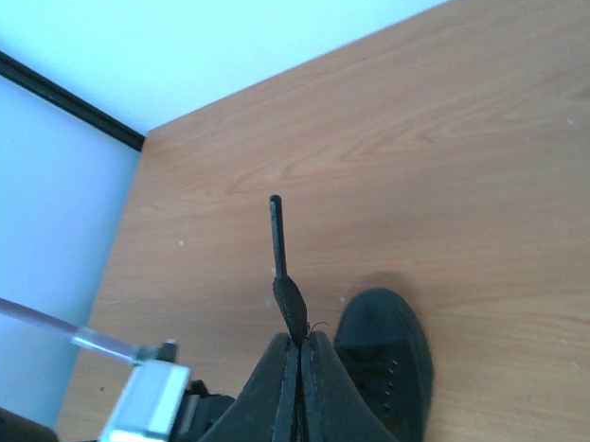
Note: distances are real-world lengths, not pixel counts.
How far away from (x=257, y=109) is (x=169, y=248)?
0.896ft

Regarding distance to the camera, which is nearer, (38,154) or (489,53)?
(489,53)

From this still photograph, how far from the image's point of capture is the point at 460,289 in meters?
0.333

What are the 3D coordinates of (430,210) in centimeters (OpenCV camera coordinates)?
(13.8, -1.1, 37.6)

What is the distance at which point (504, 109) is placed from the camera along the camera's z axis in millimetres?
370

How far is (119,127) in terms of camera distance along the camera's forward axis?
80.7 centimetres

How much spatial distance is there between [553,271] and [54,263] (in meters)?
0.772

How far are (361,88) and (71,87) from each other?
1.887ft

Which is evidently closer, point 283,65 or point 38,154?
point 283,65

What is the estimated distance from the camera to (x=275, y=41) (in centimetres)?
55.5

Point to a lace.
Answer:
[278, 241]

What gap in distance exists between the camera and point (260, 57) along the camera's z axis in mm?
589

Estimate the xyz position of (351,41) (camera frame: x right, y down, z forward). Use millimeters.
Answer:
(83, -264, 540)

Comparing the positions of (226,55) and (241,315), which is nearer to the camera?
(241,315)

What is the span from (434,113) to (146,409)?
0.393 m

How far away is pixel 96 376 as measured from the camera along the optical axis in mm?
600

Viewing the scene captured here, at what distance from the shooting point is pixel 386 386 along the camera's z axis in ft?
0.959

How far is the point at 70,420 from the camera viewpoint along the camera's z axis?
23.49 inches
